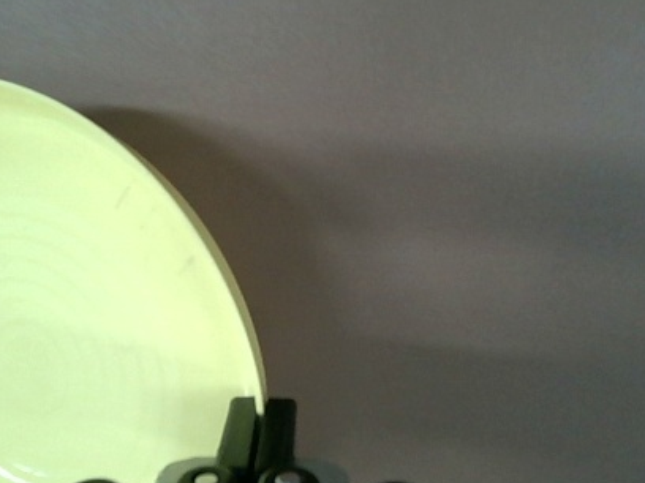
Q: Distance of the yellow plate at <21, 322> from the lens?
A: 7.6 inches
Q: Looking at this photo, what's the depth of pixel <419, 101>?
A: 8.2 inches
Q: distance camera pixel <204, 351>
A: 6.9 inches
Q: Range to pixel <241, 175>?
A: 8.5 inches
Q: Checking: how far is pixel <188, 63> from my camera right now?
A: 8.2 inches
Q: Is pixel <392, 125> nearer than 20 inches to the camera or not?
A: yep
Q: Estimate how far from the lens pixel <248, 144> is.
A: 8.4 inches
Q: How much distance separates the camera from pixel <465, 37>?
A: 8.0 inches
